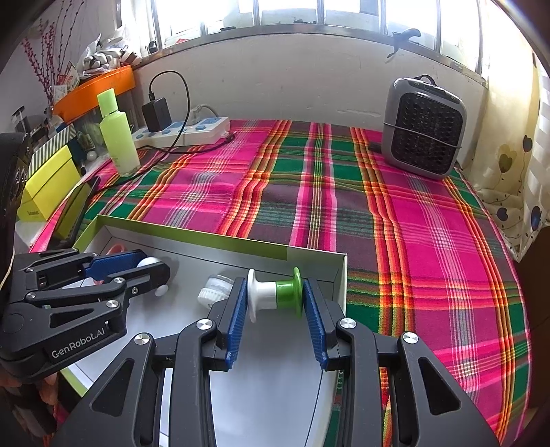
Q1. Compute the depth of the white-and-green spool @ (275, 293) in camera coordinates. Answer in centimeters. Round it.
A1. 11

Q2. What distance separates the ribbed white cap @ (215, 292) from the camera in centimeters? Round it.
A2. 12

Q3. For my depth test, please say which of the surface at (300, 239) and the surface at (323, 258) is the farther object.
A3. surface at (300, 239)

Q4. So which is further, the surface at (430, 203) or the surface at (229, 277)?
A4. surface at (430, 203)

Q5. What's the z-distance of the surface at (106, 124) from the camera in centimeters? Round it.
A5. 22

Q6. I'd like the distance from the camera to the surface at (451, 219). Answer in centimeters. Round it.
A6. 19

Q7. The surface at (245, 396): less than 7 centimetres from camera? Return a boolean.
A7. False

Q8. How far apart, point to point, are the white-and-green spool @ (275, 293) and the ribbed white cap @ (215, 292) in centimeters? Round it.
A8. 4

